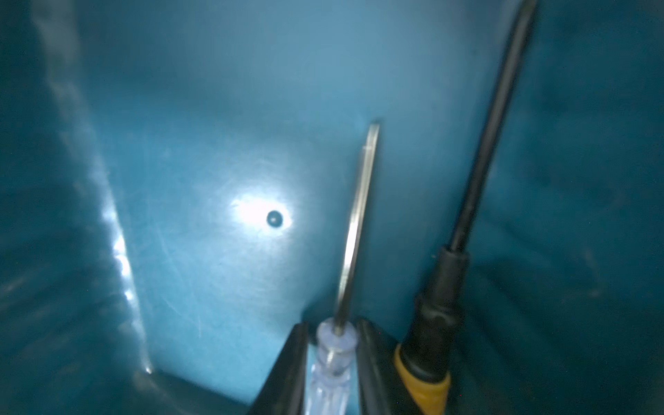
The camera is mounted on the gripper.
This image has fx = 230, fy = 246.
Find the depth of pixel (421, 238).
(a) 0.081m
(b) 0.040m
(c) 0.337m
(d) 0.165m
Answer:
(a) 0.081m
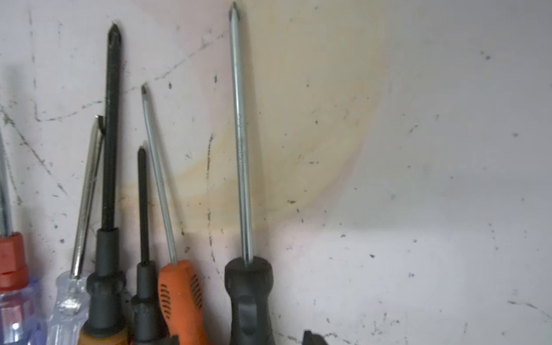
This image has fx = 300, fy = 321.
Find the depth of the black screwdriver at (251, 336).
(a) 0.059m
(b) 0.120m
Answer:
(b) 0.120m
